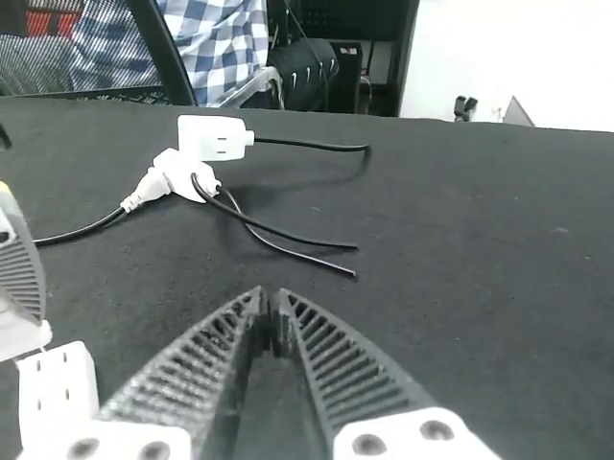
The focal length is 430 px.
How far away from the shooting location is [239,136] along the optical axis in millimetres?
324

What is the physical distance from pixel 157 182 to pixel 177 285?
0.318 feet

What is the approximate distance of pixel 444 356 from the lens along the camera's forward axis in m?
0.229

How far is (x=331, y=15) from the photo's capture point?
1.318 meters

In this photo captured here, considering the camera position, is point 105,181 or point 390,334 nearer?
point 390,334

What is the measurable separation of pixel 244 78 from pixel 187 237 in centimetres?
55.6

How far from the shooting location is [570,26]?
2.887 ft

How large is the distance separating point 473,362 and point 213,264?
0.161 m

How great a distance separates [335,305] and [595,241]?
180 millimetres

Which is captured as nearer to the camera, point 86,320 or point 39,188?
point 86,320

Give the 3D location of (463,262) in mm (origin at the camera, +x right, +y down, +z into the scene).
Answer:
(103, 23, 276)

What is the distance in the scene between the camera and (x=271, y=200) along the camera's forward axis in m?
0.323

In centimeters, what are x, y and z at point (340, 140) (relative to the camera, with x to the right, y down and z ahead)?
(3.4, -7.5, 38.2)

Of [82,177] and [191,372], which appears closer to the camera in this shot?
[191,372]

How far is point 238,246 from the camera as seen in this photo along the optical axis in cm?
29.0

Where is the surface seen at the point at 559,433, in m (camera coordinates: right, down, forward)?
(0.119, 0.096, 0.200)

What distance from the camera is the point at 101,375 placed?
0.739ft

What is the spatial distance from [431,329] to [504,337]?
3.8 cm

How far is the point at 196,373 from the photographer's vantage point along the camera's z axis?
94mm

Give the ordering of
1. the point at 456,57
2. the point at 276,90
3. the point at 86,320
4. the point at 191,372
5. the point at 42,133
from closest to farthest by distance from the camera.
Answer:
the point at 191,372, the point at 86,320, the point at 42,133, the point at 276,90, the point at 456,57

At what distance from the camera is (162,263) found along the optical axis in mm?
281

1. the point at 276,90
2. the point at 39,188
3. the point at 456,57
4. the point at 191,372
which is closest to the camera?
the point at 191,372

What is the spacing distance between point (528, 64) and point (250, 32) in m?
0.647
